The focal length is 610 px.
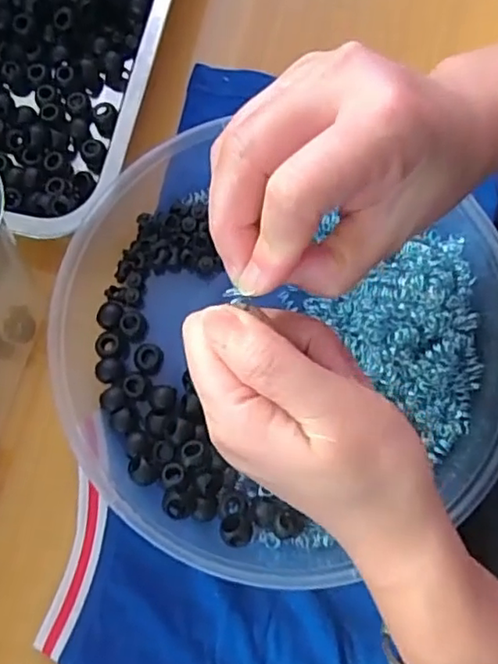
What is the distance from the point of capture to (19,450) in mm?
339

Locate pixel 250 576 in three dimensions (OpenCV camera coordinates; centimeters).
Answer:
(0.0, 10.9, 28.0)

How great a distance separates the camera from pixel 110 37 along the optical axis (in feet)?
1.209

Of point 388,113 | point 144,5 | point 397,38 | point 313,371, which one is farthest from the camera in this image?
point 397,38

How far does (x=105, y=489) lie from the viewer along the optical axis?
0.935 ft

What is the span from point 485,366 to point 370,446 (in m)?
0.141

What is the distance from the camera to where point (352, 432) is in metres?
0.202

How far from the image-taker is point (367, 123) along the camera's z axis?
0.598 ft

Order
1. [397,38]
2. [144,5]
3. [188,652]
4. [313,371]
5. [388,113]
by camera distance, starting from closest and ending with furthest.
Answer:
[388,113] < [313,371] < [188,652] < [144,5] < [397,38]

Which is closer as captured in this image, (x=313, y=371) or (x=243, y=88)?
(x=313, y=371)

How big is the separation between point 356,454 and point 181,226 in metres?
0.185

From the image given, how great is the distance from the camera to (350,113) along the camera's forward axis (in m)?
0.186

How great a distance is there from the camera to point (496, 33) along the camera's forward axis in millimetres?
402

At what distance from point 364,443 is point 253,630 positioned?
0.160 m

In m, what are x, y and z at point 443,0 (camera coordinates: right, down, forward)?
(0.120, -0.208, 0.392)

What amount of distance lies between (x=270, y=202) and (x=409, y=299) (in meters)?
0.151

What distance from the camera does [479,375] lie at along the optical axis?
32.1 cm

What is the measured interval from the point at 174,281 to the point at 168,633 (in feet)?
0.605

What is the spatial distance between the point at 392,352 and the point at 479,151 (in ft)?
0.385

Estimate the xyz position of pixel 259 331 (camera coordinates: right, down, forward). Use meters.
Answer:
(0.003, 0.000, 0.205)

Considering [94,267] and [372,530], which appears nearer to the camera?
[372,530]

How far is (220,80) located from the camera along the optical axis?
37.1 cm

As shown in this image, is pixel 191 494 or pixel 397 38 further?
pixel 397 38
